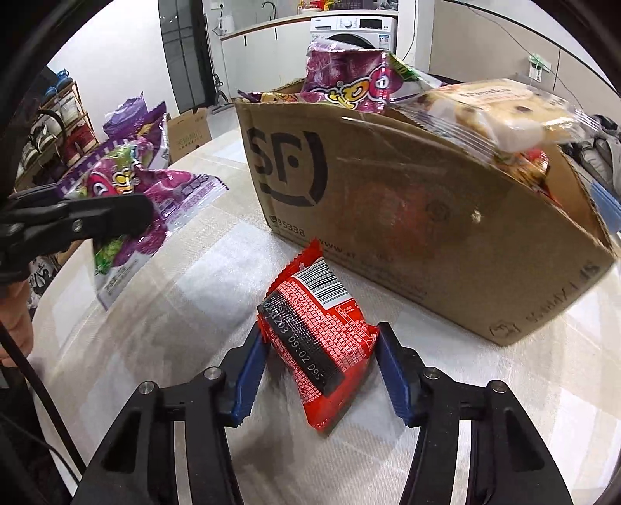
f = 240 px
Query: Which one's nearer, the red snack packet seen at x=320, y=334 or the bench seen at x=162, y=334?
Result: That's the red snack packet.
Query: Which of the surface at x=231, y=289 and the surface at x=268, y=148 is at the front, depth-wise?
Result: The surface at x=268, y=148, by the look of it.
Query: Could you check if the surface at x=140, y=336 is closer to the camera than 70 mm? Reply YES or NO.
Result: NO
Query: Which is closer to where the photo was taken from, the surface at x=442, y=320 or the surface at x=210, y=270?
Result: The surface at x=442, y=320 is the nearer one.
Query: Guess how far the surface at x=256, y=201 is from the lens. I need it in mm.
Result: That's 224 mm.
